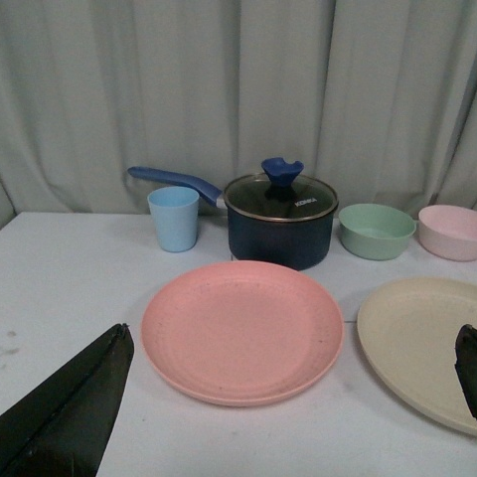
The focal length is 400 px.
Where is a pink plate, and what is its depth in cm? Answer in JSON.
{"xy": [241, 331], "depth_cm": 46.9}
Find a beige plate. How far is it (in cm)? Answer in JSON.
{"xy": [418, 343], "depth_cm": 44.4}
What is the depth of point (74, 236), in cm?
65.8
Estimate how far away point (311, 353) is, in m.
0.44
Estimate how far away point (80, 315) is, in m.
0.49
